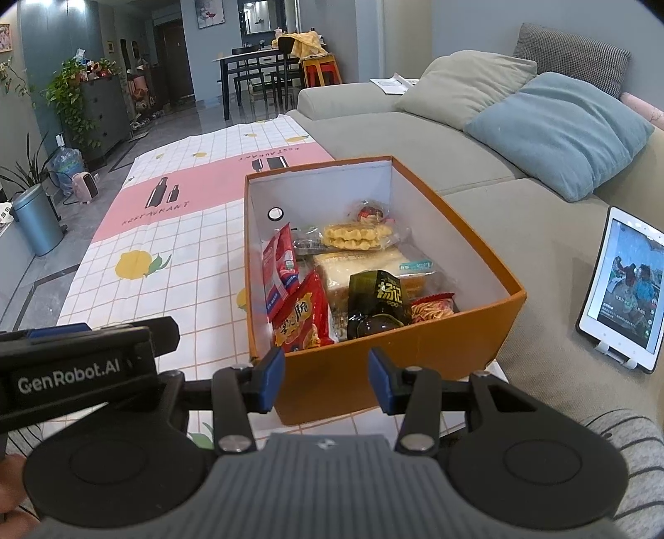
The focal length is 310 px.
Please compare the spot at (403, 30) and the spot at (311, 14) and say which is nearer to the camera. spot at (403, 30)
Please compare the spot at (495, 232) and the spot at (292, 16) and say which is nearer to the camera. spot at (495, 232)
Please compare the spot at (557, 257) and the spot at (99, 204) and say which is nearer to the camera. spot at (557, 257)
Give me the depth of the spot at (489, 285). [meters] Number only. 0.25
